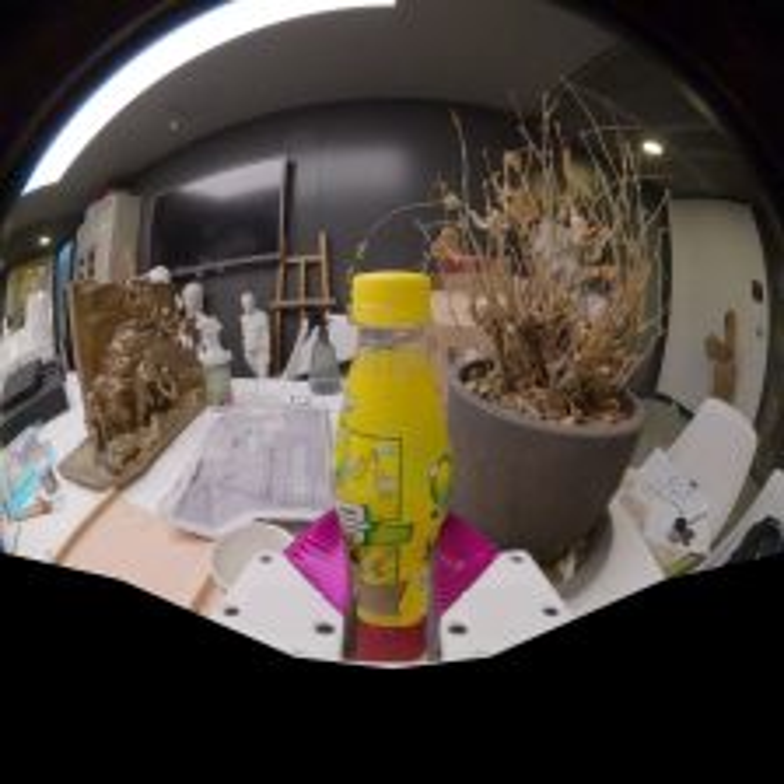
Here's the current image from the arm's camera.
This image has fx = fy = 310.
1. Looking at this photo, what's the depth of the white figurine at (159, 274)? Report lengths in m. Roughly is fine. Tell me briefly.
Looks like 1.91 m.
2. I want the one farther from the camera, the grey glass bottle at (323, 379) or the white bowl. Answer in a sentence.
The grey glass bottle is the farther one.
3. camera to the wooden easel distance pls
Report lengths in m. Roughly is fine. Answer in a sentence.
It's 2.17 m away.
